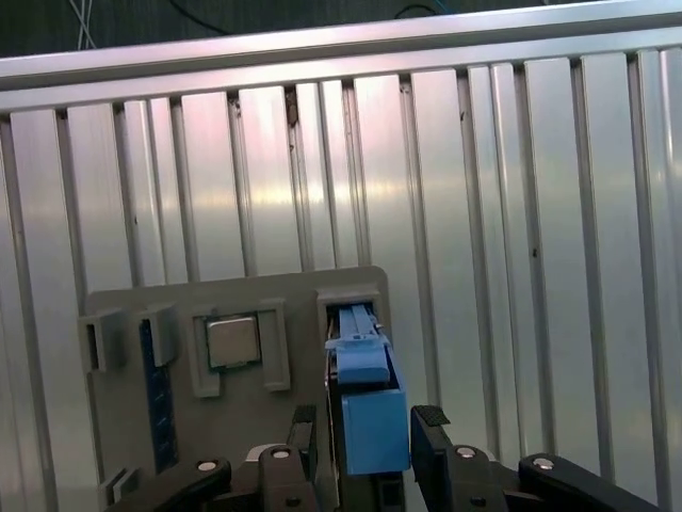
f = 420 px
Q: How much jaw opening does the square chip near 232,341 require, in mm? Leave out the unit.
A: 32
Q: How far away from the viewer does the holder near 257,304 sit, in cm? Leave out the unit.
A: 28.1
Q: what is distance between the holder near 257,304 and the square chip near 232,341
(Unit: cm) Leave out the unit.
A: 2.9
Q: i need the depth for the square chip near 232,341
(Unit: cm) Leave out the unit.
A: 27.8
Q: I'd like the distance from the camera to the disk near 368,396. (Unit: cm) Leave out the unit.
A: 13.6
